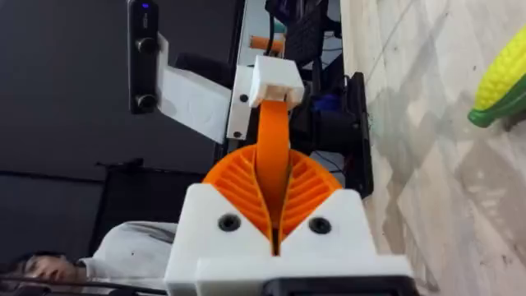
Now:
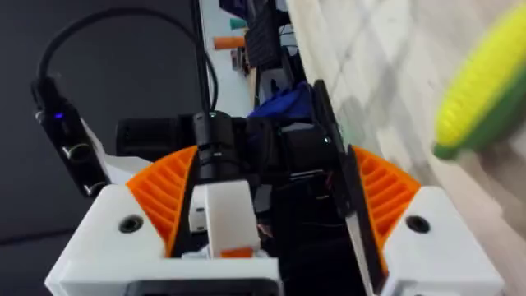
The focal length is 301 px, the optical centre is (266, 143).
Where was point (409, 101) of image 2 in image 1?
[448, 86]
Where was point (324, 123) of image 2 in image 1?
[355, 111]
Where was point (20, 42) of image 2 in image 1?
out of view
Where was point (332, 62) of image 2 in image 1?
[376, 56]
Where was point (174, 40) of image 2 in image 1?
[213, 30]
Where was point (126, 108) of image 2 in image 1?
hidden
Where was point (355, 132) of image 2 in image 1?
[385, 118]
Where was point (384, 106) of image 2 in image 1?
[421, 92]
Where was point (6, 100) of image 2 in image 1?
[44, 48]
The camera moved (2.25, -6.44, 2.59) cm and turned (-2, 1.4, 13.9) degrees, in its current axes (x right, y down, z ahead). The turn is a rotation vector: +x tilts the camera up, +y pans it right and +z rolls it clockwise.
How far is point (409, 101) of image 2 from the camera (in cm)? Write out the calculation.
Match in image 1: (448, 86)
Lens distortion: small
With the camera's turn undone = (448, 86) rotated by (2, -1.4, -13.9) degrees = (420, 35)
Shift in y = 35 - 101 = -66 px
Pixels from centre = 35 - 143 = -108 px
Depth = (focal length × move down - pixels from centre × move ahead) / shift = (301 × (-6.44) - (-108) × 2.59) / (-66) = (-1938.44 - (-279.72)) / (-66) = -1658.72 / (-66) = 25.1 cm
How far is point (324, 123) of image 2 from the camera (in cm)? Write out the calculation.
Match in image 1: (355, 111)
Lens distortion: small
With the camera's turn undone = (355, 111) rotated by (2, -1.4, -13.9) degrees = (336, 81)
Shift in y = 81 - 123 = -42 px
Pixels from centre = 81 - 143 = -62 px
Depth = (focal length × move down - pixels from centre × move ahead) / shift = (301 × (-6.44) - (-62) × 2.59) / (-42) = (-1938.44 - (-160.58)) / (-42) = -1777.86 / (-42) = 42.3 cm
